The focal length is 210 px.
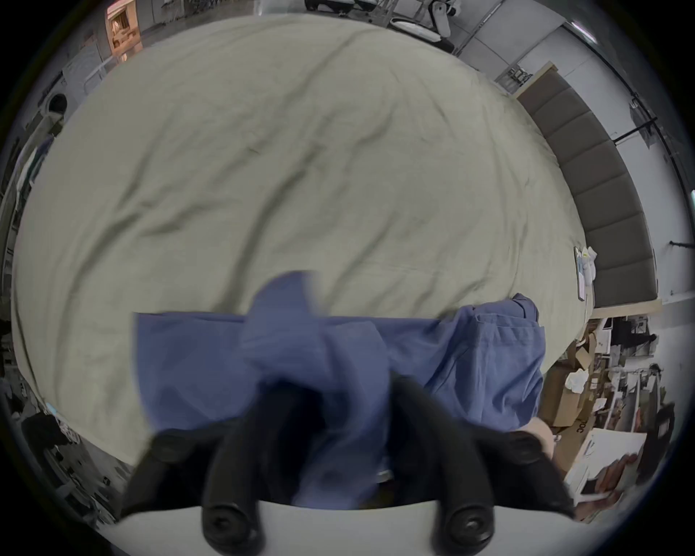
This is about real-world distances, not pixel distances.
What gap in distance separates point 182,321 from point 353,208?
0.17 meters

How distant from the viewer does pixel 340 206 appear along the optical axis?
0.17m

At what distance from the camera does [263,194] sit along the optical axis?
159 mm

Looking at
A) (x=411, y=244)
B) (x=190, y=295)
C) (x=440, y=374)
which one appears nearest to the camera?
(x=190, y=295)

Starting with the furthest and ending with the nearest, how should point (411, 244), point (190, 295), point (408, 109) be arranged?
point (408, 109), point (411, 244), point (190, 295)

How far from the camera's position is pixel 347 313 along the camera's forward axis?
0.527 ft

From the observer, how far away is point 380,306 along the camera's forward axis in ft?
0.56

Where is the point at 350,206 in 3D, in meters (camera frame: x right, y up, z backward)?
(0.002, 0.065, -0.177)

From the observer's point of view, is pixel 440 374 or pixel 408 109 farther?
pixel 408 109

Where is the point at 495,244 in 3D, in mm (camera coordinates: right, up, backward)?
(196, 46, -226)

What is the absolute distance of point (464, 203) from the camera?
221 mm

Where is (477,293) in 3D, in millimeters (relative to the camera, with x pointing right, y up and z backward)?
(146, -16, -203)

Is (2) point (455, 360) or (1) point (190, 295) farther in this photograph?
(2) point (455, 360)

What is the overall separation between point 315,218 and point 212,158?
0.13 metres

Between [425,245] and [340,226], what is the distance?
8.6 cm

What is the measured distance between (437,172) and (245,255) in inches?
9.18

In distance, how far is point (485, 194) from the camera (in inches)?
9.45

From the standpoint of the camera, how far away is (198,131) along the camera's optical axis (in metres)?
0.15

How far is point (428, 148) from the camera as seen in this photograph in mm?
223

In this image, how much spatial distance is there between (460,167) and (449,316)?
0.21 metres

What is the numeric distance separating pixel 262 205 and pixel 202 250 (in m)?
0.06

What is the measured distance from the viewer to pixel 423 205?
201 mm
